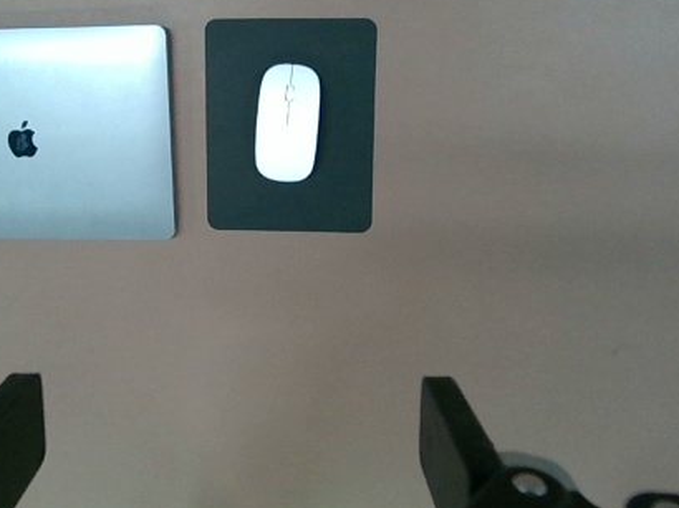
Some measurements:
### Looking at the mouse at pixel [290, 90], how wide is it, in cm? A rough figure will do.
approx. 6cm

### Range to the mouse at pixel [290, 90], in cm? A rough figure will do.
approx. 61cm

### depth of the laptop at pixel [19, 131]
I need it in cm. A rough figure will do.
approx. 64cm

